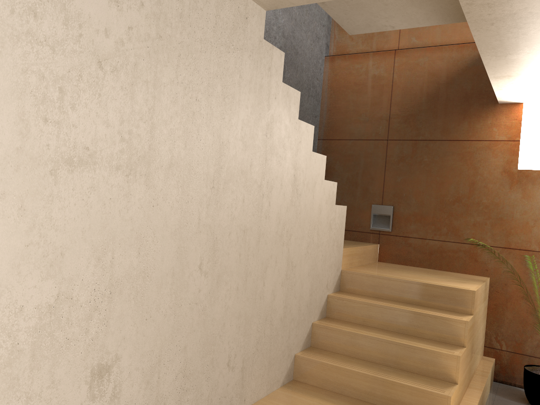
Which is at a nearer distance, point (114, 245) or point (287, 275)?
point (114, 245)

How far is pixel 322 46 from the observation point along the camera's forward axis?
5159 millimetres

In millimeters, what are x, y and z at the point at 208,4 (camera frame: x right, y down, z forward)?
(-295, -941, 2223)

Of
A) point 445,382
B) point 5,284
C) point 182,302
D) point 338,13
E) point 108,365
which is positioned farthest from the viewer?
point 338,13

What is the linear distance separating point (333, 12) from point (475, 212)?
7.57ft

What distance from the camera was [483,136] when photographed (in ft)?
14.3

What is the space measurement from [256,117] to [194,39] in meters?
0.62

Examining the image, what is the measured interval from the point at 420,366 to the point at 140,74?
253cm

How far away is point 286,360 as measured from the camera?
320 centimetres

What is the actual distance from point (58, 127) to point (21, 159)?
0.17 m

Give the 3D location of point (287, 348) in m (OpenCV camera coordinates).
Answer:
(0.12, 1.00, 3.20)

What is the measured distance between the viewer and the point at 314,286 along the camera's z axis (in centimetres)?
351

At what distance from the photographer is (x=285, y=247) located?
3070 millimetres

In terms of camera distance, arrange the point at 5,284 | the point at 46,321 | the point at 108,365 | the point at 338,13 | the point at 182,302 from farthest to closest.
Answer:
the point at 338,13 → the point at 182,302 → the point at 108,365 → the point at 46,321 → the point at 5,284

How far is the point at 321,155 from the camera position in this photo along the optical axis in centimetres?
344

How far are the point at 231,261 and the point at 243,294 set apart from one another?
25cm

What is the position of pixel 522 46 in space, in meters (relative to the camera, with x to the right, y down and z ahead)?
(1.54, -0.96, 2.86)

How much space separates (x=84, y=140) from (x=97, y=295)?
1.94 feet

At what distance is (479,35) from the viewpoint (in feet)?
9.01

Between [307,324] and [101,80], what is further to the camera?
[307,324]

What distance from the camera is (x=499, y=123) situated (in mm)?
4288

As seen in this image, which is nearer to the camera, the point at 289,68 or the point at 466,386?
the point at 466,386

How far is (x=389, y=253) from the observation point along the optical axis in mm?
4753
